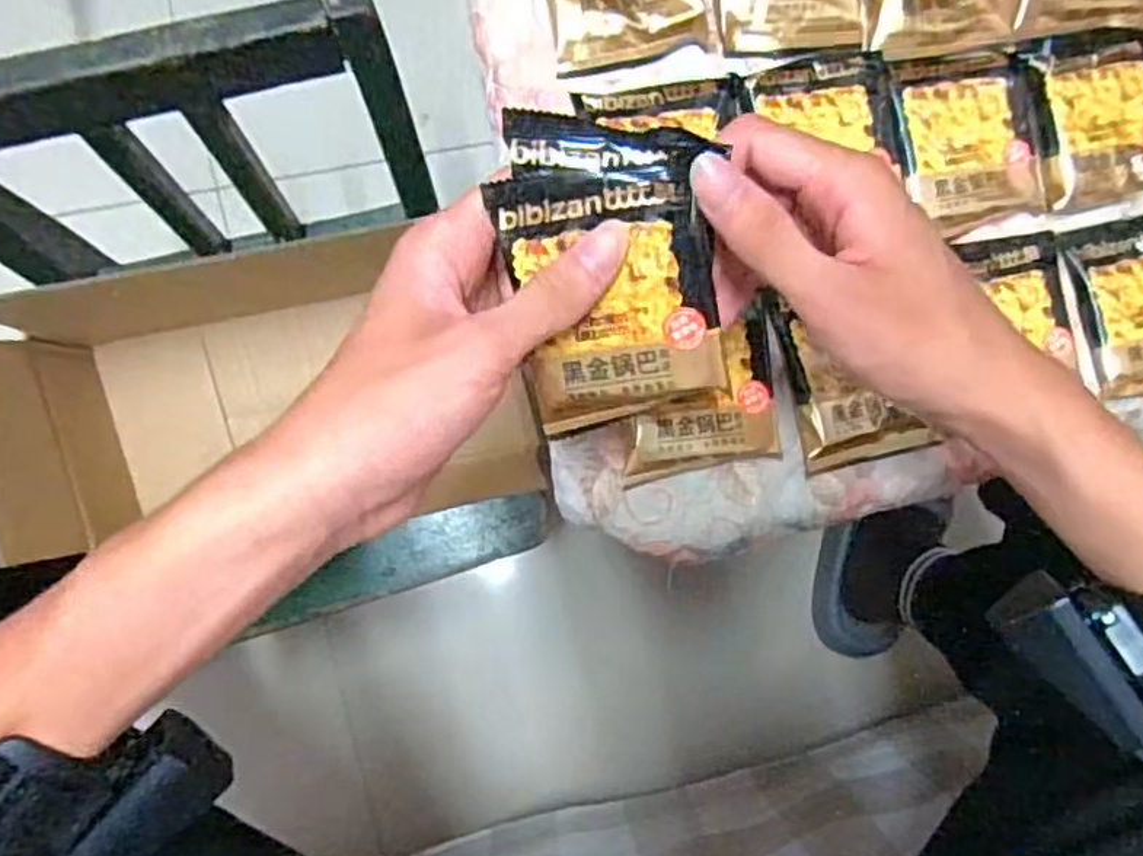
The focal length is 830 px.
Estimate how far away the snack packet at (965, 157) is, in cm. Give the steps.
Edges: (923, 61), (959, 237)
Physical size ≈ 9.0 cm
Apparent size = √((959 − 923)² + (237 − 61)²) = 180 px
Depth = focal length × physical size ÷ apparent size = 830 × 9.0 ÷ 180 = 41.5 cm
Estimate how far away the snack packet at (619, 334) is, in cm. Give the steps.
Edges: (571, 170), (633, 416)
Physical size ≈ 9.2 cm
Apparent size = √((633 − 571)² + (416 − 170)²) = 254 px
Depth = focal length × physical size ÷ apparent size = 830 × 9.2 ÷ 254 = 30.1 cm
